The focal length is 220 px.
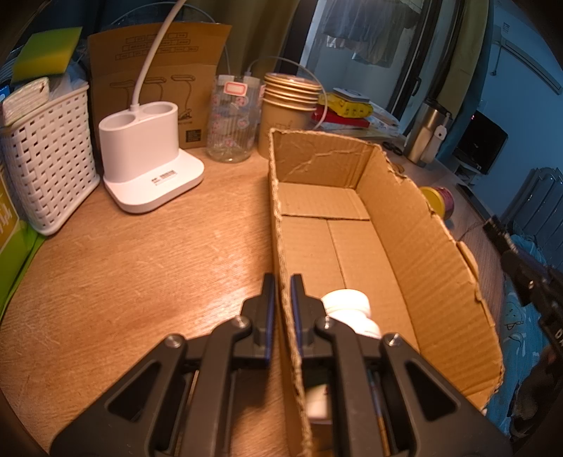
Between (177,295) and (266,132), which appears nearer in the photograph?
(177,295)

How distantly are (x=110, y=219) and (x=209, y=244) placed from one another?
103 mm

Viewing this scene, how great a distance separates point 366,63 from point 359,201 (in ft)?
6.13

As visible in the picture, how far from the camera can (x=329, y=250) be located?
0.616 ft

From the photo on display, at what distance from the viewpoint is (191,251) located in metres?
0.16

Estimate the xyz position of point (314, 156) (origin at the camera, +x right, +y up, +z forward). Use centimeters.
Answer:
(3.7, 7.7, 22.5)

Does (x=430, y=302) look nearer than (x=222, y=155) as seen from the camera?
Yes

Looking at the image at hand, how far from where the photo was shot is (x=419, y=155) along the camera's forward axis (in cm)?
41.5

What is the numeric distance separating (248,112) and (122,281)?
207 mm

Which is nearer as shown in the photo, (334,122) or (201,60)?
(201,60)

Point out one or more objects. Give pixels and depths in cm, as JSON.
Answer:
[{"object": "torn-edged cardboard box", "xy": [405, 239], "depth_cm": 17.1}, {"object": "white pill bottle", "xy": [347, 302], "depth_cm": 11.7}]

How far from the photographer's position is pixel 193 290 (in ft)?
0.45

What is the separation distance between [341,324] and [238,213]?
147 mm

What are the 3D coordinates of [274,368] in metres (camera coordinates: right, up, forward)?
(-0.003, -0.088, 0.113)

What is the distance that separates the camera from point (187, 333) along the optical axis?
11.5cm

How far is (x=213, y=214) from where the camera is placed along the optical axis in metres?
0.19

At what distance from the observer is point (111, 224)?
152 mm

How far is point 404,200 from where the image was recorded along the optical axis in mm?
175
